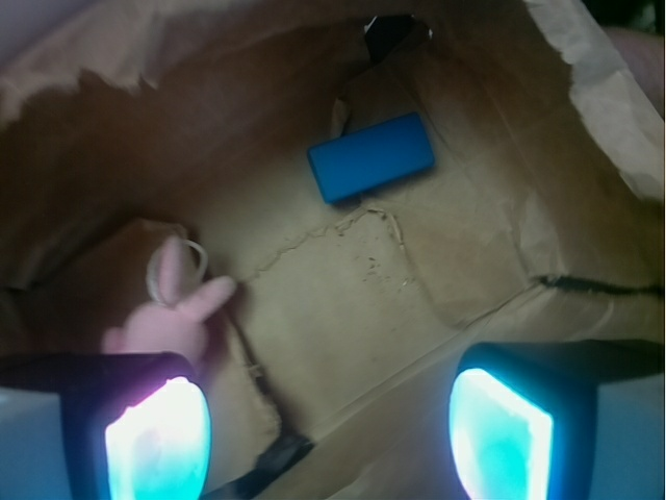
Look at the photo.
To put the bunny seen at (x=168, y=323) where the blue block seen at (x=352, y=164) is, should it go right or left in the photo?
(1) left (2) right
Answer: (2)
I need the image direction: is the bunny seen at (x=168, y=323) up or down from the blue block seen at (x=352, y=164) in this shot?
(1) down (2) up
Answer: (1)
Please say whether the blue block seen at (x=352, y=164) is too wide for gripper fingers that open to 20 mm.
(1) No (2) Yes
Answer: (2)
